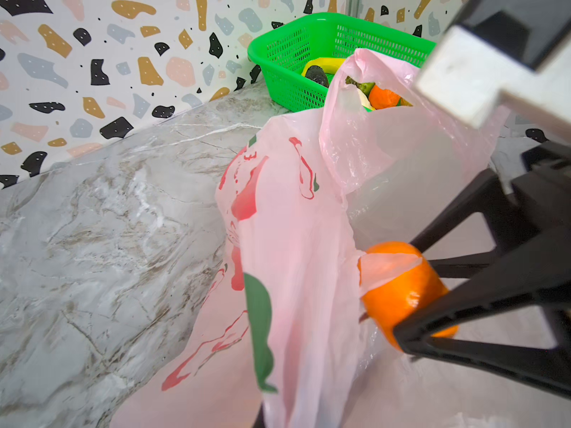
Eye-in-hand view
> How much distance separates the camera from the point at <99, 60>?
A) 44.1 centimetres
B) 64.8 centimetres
A
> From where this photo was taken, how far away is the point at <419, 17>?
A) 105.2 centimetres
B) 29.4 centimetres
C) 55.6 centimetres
C
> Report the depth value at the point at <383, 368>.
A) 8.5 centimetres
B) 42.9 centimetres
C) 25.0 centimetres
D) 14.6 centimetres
C
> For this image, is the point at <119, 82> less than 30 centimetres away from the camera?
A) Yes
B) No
B
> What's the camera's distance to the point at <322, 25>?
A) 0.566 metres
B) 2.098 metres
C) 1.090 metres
A
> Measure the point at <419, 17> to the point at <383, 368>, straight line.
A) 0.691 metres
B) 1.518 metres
A
